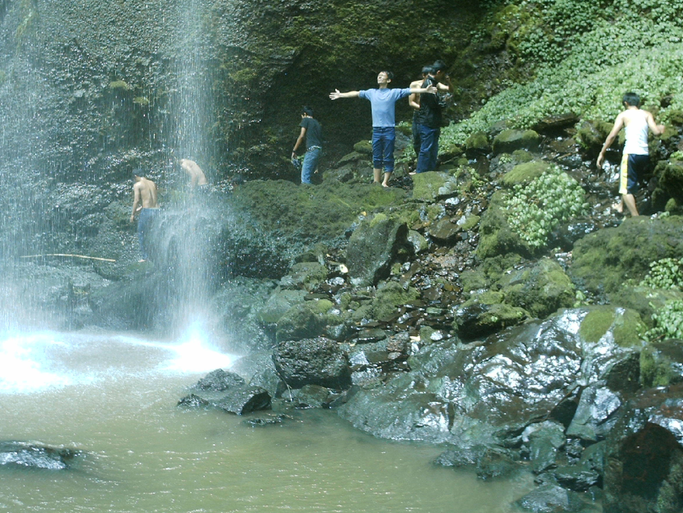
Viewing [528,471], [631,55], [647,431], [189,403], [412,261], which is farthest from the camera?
[631,55]

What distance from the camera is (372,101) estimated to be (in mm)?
10550

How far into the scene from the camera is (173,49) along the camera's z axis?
40.0ft

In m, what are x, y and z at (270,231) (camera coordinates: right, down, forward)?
(-1.06, -0.38, 10.08)

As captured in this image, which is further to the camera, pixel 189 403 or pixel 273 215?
pixel 273 215

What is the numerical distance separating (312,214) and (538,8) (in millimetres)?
5652

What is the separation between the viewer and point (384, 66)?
40.6 ft

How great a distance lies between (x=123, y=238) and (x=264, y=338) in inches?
195

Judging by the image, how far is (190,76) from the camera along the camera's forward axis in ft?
39.9

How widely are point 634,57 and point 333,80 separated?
5038 millimetres

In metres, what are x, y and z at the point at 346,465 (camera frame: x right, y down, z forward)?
(0.04, 1.60, 5.25)

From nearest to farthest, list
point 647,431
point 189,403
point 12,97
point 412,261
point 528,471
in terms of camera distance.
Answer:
point 647,431, point 528,471, point 189,403, point 412,261, point 12,97

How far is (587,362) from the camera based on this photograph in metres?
5.99

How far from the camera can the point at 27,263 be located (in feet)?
40.0

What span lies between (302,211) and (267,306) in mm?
2097

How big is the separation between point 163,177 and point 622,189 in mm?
8007

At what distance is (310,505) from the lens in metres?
4.57

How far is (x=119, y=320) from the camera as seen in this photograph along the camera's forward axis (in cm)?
991

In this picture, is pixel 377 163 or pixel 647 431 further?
pixel 377 163

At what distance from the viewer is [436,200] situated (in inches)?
389

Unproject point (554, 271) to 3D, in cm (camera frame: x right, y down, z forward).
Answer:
(225, 15, 725)

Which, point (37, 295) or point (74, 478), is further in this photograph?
point (37, 295)

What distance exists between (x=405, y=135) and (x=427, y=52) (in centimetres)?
158
